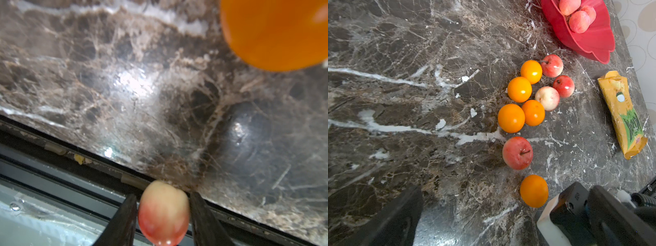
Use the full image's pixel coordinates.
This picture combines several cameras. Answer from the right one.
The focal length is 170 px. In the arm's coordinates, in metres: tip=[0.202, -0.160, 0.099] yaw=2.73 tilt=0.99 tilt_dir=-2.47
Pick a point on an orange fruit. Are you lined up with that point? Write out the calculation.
Orange fruit: at (534, 191)
Spot straight below the gripper: (448, 183)
Offset right in the picture ≈ 0.089 m
Offset up in the picture ≈ -0.010 m
Picture right, in the arm's axes = (cos(yaw), sin(yaw)) = (cos(2.73), sin(2.73)) = (-0.916, 0.400)
Picture up, in the arm's axes = (-sin(yaw), cos(yaw)) = (-0.400, -0.916)
Move = offset right · picture right + offset up · picture up = 0.089 · (-0.916, 0.400) + (-0.010) · (-0.400, -0.916) = (-0.078, 0.045) m
New position = tip + move = (0.202, -0.160) + (-0.078, 0.045) = (0.124, -0.115) m
Distance to move = √((-0.078)² + 0.045²) = 0.090 m
Lined up (within 0.02 m)? 0.090 ≥ 0.02, so no
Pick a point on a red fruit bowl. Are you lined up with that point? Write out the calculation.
Red fruit bowl: at (594, 44)
Spot straight below the gripper: (448, 183)
Offset right in the picture ≈ 0.308 m
Offset up in the picture ≈ 0.269 m
Picture right, in the arm's axes = (cos(yaw), sin(yaw)) = (cos(2.73), sin(2.73)) = (-0.916, 0.400)
Picture up, in the arm's axes = (-sin(yaw), cos(yaw)) = (-0.400, -0.916)
Move = offset right · picture right + offset up · picture up = 0.308 · (-0.916, 0.400) + 0.269 · (-0.400, -0.916) = (-0.390, -0.123) m
New position = tip + move = (0.202, -0.160) + (-0.390, -0.123) = (-0.188, -0.283) m
Distance to move = √((-0.390)² + (-0.123)²) = 0.409 m
Lined up (within 0.02 m)? 0.409 ≥ 0.02, so no
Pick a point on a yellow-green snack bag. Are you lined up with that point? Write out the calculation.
Yellow-green snack bag: at (624, 115)
Spot straight below the gripper: (448, 183)
Offset right in the picture ≈ 0.400 m
Offset up in the picture ≈ 0.121 m
Picture right, in the arm's axes = (cos(yaw), sin(yaw)) = (cos(2.73), sin(2.73)) = (-0.916, 0.400)
Picture up, in the arm's axes = (-sin(yaw), cos(yaw)) = (-0.400, -0.916)
Move = offset right · picture right + offset up · picture up = 0.400 · (-0.916, 0.400) + 0.121 · (-0.400, -0.916) = (-0.415, 0.049) m
New position = tip + move = (0.202, -0.160) + (-0.415, 0.049) = (-0.213, -0.111) m
Distance to move = √((-0.415)² + 0.049²) = 0.418 m
Lined up (within 0.02 m)? 0.418 ≥ 0.02, so no
